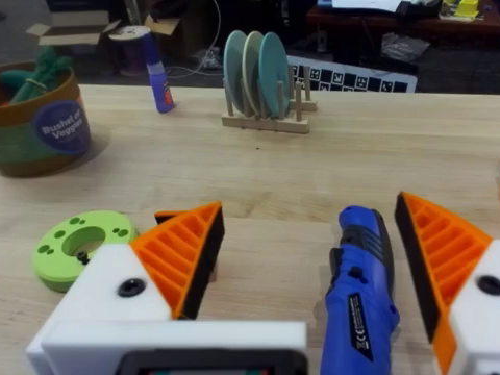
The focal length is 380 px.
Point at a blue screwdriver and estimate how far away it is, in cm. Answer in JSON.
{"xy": [358, 282], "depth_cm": 29.5}
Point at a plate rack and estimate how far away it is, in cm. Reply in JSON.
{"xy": [265, 124], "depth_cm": 54.1}
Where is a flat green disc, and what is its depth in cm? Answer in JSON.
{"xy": [78, 245], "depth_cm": 37.4}
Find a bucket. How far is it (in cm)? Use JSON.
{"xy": [28, 124], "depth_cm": 42.2}
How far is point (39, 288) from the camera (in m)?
0.341
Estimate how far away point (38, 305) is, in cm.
32.8
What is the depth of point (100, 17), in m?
3.144
